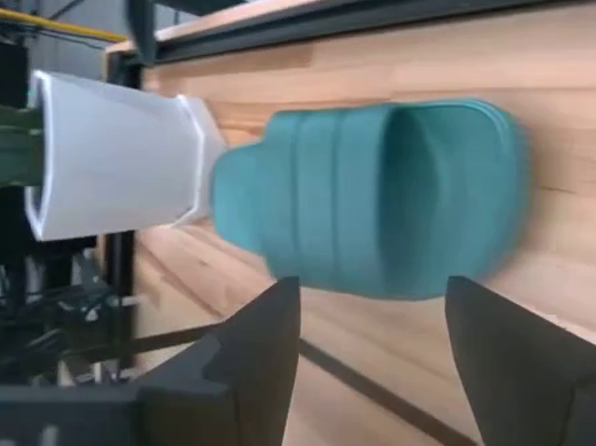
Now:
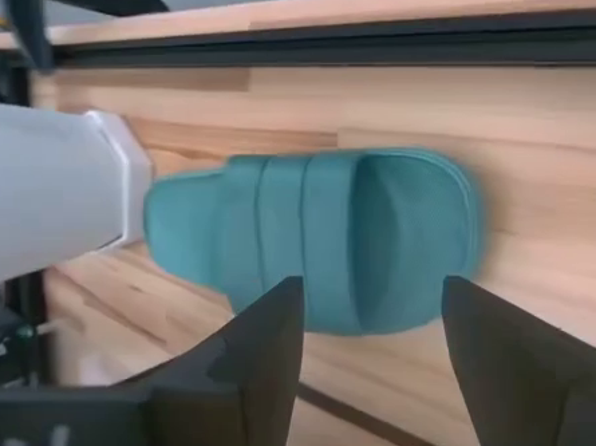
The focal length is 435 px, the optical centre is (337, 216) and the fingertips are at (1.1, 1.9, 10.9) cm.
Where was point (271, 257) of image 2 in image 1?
[304, 217]
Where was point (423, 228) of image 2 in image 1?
[463, 184]
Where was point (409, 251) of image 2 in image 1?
[446, 210]
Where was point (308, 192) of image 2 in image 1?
[341, 146]
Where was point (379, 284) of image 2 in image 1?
[412, 247]
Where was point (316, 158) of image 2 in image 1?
[351, 111]
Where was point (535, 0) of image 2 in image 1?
out of view
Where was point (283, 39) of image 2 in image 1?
[338, 5]
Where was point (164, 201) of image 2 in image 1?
[226, 171]
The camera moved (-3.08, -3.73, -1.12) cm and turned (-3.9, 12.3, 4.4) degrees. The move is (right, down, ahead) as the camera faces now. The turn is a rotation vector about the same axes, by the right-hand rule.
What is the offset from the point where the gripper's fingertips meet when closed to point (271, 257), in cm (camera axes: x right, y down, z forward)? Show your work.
Match in image 1: (304, 217)
Lens distortion: small
With the camera's turn undone = (304, 217) rotated by (3.9, -12.3, -4.4) degrees = (206, 193)
Disparity in x = 206 - 271 = -65 px
Pixels from centre = 206 - 337 = -131 px
Depth = (focal length * move right - pixels from centre * move ahead) / disparity = (435 * (-3.08) - (-131) * (-1.12)) / (-65) = (-1339.8 - 146.72) / (-65) = -1486.52 / (-65) = 22.9 cm
Right of the camera = (x - centre x) * depth / focal length = (271 - 337) * 22.9 / 435 = -3.5 cm
Down from the camera = (y - centre y) * depth / focal length = (257 - 216) * 22.9 / 435 = 2.2 cm
From the fingertips = (right, down, depth) - fingertips = (-3.5, 2.2, 22.9) - (1.1, 1.9, 10.9) = (-4.6, 0.3, 12.0) cm
Would the fingertips close on that exact spot? no
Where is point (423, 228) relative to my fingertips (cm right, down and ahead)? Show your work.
Match in image 1: (463, 184)
Lens distortion: small
With the camera's turn undone = (463, 184) rotated by (3.9, -12.3, -4.4) degrees = (363, 150)
Disparity in y = 150 - 228 = -78 px
Pixels from centre = 150 - 216 = -66 px
Depth = (focal length * move down - pixels from centre * move ahead) / disparity = (435 * (-3.73) - (-66) * (-1.12)) / (-78) = (-1622.55 - 73.92) / (-78) = -1696.47 / (-78) = 21.7 cm
Right of the camera = (x - centre x) * depth / focal length = (423 - 337) * 21.7 / 435 = 4.3 cm
Down from the camera = (y - centre y) * depth / focal length = (228 - 216) * 21.7 / 435 = 0.6 cm
From the fingertips = (right, down, depth) - fingertips = (4.3, 0.6, 21.7) - (1.1, 1.9, 10.9) = (3.2, -1.3, 10.8) cm
Would the fingertips close on that exact spot? no
